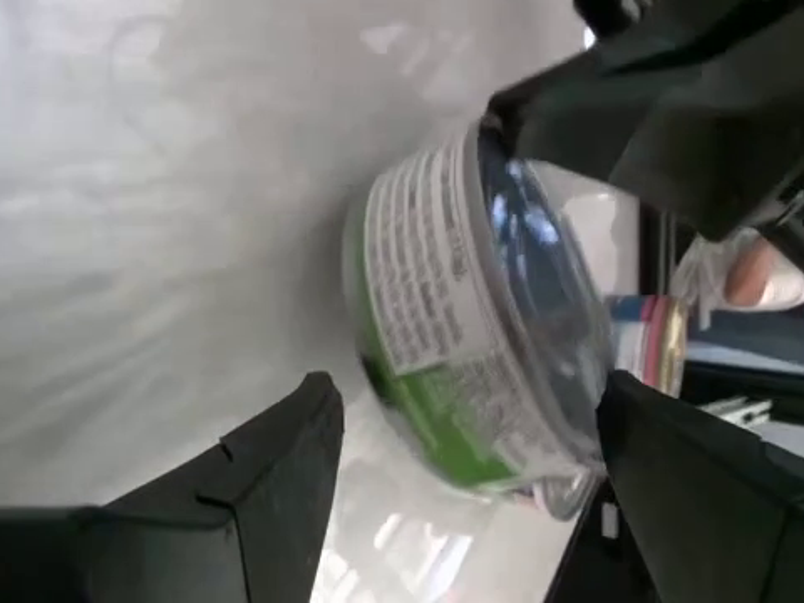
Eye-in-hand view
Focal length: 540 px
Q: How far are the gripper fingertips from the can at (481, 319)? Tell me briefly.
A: Straight-line range from the fingertips to the can at (481, 319): 2cm.
